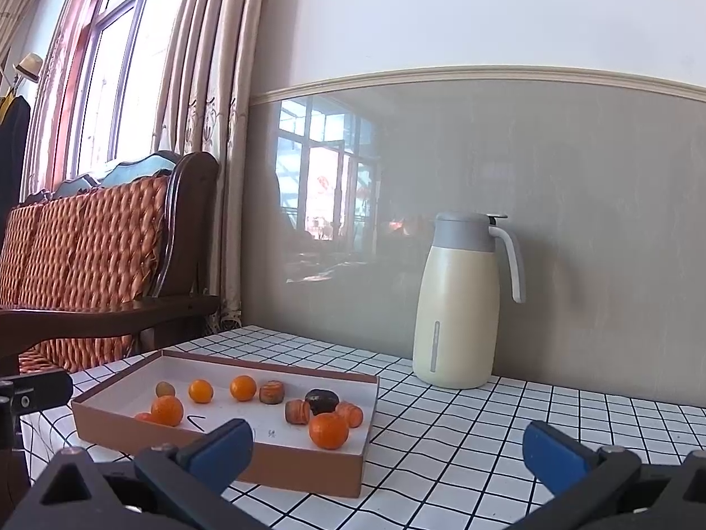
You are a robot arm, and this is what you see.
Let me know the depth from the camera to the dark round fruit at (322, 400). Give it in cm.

Close to 51.2 centimetres.

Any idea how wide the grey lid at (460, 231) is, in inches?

2.3 inches wide.

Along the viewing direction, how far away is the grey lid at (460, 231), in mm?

It's roughly 624 millimetres from the lens.

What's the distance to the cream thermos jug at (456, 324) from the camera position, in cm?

Roughly 63.7 centimetres from the viewpoint.

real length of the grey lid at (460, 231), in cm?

About 8.5 centimetres, I think.

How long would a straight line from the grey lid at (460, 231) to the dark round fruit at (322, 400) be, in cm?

~32.4 centimetres

